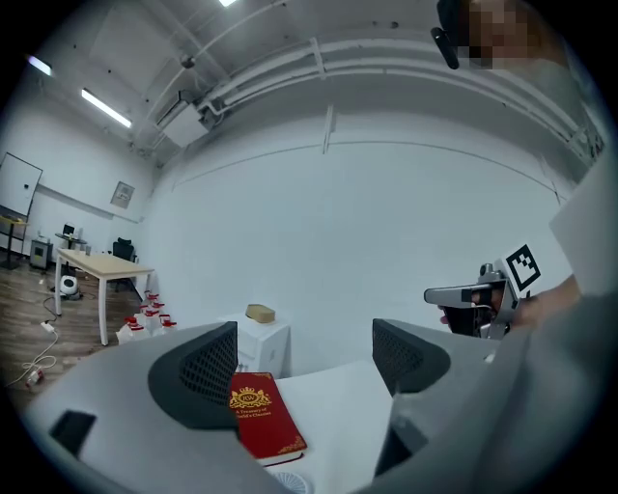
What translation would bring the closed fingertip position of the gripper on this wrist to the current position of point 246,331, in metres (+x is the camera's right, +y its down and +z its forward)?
(-0.294, 0.325, 0.473)

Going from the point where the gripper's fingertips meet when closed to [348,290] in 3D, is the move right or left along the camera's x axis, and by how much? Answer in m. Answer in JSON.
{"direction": "right", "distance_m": 0.203}

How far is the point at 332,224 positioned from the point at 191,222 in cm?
160.3

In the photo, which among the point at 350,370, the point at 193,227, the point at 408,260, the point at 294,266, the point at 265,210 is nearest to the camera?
the point at 350,370

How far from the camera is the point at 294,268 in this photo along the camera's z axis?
0.900 m

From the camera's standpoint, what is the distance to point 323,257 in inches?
33.84

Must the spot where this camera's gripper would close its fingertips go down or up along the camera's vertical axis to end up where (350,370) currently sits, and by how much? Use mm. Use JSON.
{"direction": "down", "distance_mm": 482}

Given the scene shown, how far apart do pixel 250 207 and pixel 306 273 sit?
2.373 ft

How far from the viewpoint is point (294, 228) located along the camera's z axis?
961 millimetres

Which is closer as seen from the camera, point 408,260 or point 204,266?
point 408,260

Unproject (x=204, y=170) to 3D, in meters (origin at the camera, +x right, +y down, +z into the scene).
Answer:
(-1.458, -1.082, 1.625)

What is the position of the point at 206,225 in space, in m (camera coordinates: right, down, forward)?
(-1.048, -0.234, 1.293)

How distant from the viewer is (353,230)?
839mm

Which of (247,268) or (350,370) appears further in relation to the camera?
(247,268)

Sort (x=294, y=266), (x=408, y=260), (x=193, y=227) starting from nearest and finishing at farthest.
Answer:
(x=408, y=260), (x=294, y=266), (x=193, y=227)

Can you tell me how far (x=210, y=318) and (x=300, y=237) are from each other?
102.8cm

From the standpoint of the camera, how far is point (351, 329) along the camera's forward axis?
72.4cm

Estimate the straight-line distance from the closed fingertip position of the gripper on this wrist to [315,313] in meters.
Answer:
0.764

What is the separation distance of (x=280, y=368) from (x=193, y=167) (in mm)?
2868

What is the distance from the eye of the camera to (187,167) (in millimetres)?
1922

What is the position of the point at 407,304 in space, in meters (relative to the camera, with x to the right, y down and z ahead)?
(0.520, 0.298, 0.664)

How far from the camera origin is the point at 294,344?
31.27 inches

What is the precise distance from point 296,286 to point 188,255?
1292 mm

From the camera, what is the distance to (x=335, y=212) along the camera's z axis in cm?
89.7

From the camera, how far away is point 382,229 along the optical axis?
2.584ft

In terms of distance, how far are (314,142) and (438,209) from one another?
1.074m

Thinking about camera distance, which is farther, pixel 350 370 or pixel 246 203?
pixel 246 203
